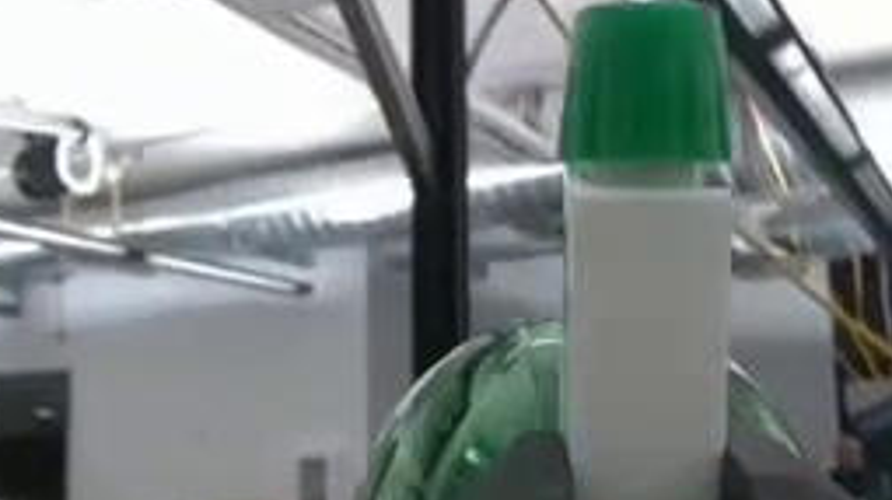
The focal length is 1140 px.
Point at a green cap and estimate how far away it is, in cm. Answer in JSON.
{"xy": [641, 82], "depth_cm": 9.6}
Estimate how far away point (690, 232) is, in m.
0.10
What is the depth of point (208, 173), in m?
5.44
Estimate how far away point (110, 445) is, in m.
5.85
